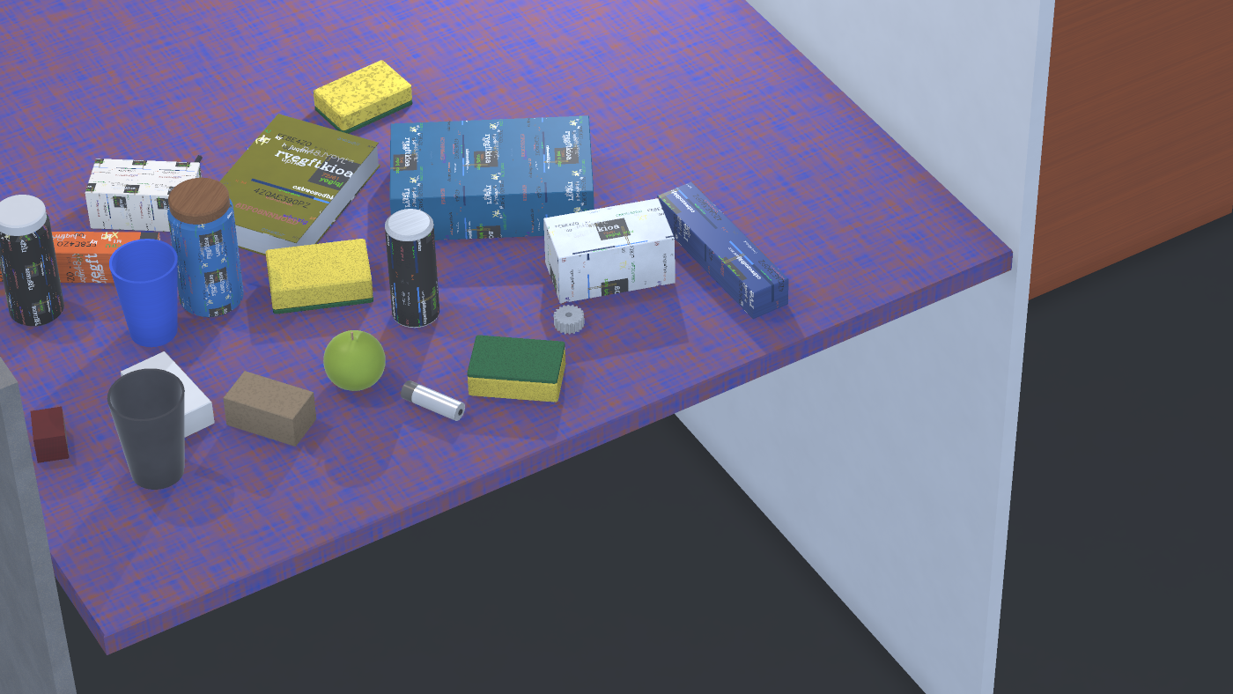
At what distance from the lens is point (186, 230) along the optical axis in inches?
141.38

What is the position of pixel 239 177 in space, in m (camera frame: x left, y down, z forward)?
(0.434, -0.195, 3.808)

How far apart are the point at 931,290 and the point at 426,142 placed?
23.77 inches

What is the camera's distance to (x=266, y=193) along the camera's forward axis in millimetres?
3786

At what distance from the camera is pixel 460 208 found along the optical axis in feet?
12.274

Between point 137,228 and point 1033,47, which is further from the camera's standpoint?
point 137,228

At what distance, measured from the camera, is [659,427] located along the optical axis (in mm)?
4763

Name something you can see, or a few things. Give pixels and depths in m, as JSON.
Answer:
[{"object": "box", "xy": [134, 193], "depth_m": 3.759}]

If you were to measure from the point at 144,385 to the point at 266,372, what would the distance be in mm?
186

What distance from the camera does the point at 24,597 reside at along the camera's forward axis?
10.801 ft

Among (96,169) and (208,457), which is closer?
(208,457)

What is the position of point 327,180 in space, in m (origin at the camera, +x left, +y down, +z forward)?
(0.332, -0.191, 3.800)

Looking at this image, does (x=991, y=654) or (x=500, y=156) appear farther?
(x=991, y=654)

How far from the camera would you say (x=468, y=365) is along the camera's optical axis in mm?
3566

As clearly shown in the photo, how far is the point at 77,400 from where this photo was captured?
358.5 centimetres

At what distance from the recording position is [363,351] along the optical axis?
3.550 m

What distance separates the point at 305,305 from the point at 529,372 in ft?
0.957

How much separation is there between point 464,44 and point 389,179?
269mm
